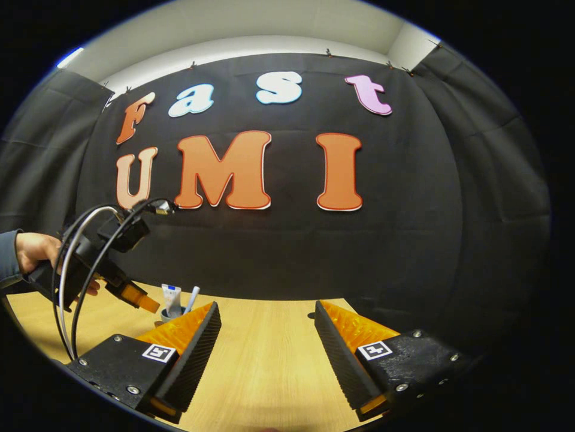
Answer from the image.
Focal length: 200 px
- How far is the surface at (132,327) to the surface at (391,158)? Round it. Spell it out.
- Forty-two inches.
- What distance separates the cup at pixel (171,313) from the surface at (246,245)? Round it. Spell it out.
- Fifteen inches.
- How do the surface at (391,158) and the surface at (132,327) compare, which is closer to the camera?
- The surface at (132,327).
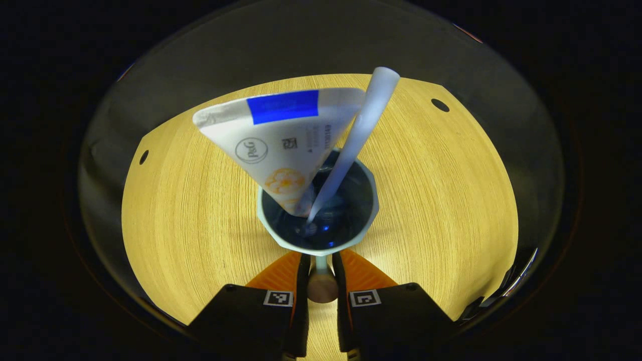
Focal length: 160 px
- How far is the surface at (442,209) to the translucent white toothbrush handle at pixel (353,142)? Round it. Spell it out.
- Ten inches.
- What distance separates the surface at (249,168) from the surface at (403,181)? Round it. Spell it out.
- Nine inches.
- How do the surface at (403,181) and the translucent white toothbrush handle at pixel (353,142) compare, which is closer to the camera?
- The translucent white toothbrush handle at pixel (353,142).
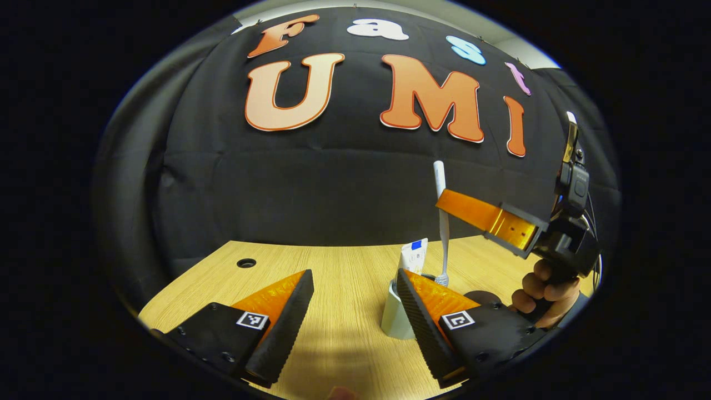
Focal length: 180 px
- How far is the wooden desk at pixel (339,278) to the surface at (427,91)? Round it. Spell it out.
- Twenty-five inches.
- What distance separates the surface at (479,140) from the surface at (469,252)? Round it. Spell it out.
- Seventeen inches.
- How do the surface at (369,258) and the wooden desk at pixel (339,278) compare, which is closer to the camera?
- The wooden desk at pixel (339,278).
